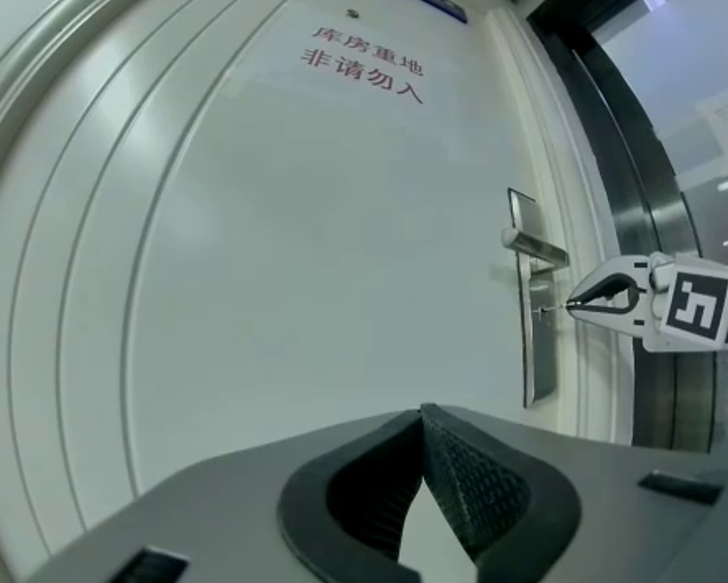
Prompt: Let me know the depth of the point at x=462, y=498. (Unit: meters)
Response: roughly 0.069 m

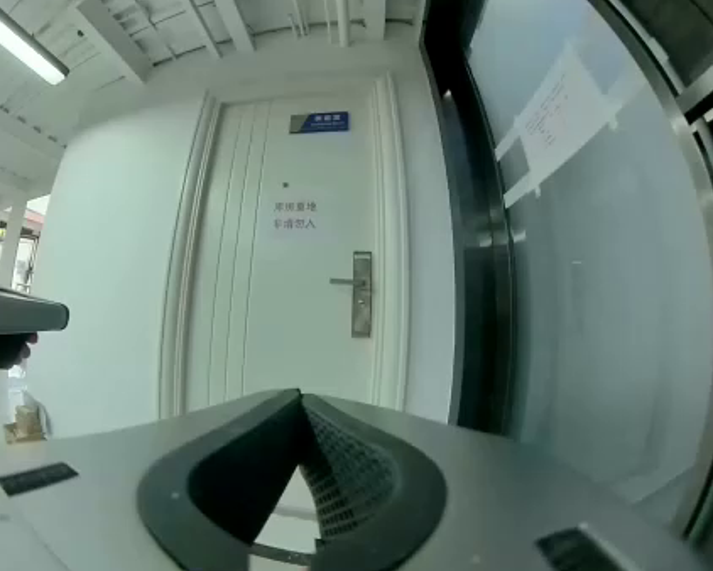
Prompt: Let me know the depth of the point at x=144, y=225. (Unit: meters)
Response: roughly 0.959 m

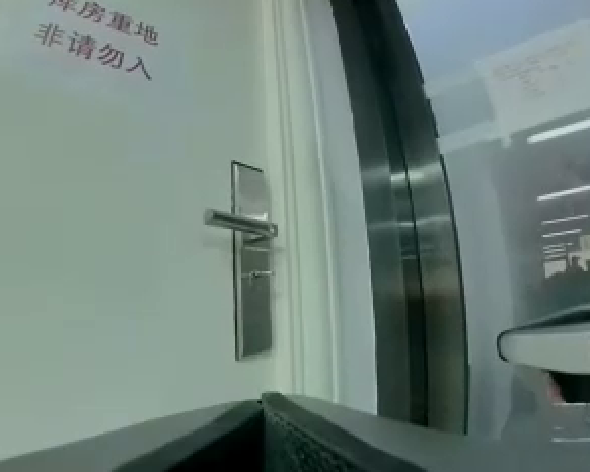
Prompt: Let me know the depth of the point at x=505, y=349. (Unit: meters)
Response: roughly 0.218 m

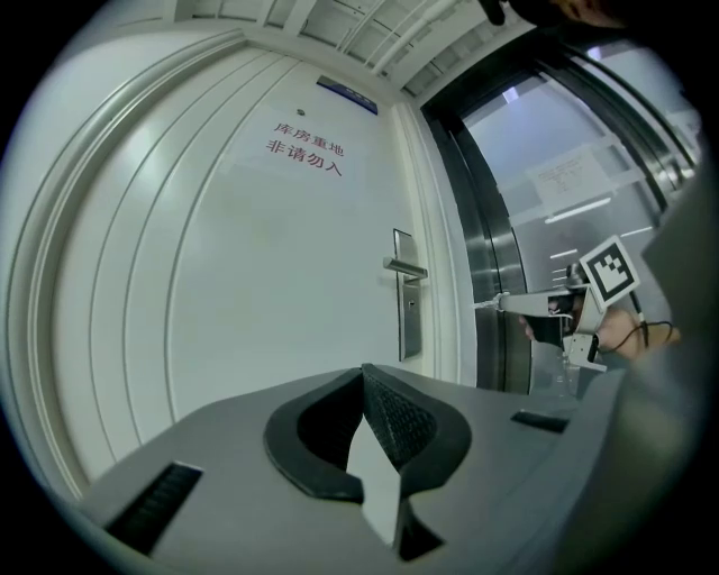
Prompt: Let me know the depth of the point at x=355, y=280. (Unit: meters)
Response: roughly 0.344 m

